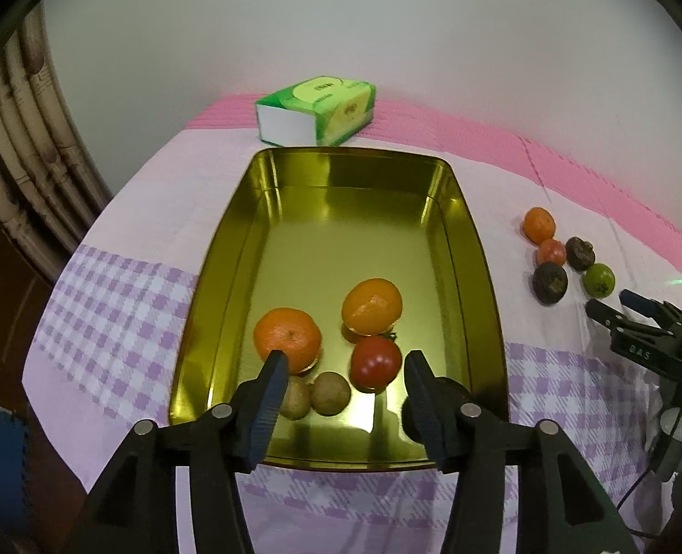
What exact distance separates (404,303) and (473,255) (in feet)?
0.200

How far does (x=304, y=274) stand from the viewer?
0.696 ft

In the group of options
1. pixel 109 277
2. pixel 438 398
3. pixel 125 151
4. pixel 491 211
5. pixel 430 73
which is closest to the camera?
pixel 438 398

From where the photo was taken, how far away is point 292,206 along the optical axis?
251 millimetres

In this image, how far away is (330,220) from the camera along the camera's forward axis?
0.242 meters

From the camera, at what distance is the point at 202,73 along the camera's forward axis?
1.315ft

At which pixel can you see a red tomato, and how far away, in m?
(376, 362), 0.150 m

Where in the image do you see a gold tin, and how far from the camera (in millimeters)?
(478, 267), 170 millimeters

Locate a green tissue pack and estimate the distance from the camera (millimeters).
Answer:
[317,110], 254 millimeters

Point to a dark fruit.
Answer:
[444,391]

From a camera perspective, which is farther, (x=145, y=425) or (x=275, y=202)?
(x=275, y=202)

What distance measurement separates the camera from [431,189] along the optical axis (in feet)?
0.827

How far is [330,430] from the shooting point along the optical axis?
0.498 ft

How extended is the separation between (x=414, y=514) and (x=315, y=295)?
16.6cm

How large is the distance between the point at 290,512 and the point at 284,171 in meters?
0.272

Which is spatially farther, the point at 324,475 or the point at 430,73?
the point at 430,73

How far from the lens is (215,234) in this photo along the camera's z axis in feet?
0.559

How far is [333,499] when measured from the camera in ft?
0.419

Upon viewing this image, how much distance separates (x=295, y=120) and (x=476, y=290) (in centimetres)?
25.1

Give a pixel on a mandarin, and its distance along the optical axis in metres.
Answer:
[287,335], 0.152 metres

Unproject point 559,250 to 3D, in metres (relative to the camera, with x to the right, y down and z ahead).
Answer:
(0.204, -0.027, 0.202)

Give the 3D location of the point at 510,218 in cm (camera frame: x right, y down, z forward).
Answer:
(18.2, -6.5, 25.7)
